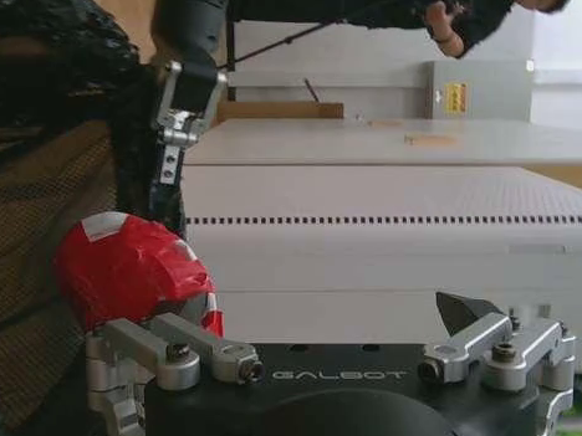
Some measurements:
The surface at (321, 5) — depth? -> 2.08 metres
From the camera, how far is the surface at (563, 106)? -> 3.28 metres
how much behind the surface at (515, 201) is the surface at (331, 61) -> 2.27 metres
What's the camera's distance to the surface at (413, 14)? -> 2.08 metres
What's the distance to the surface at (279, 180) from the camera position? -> 1.13 metres
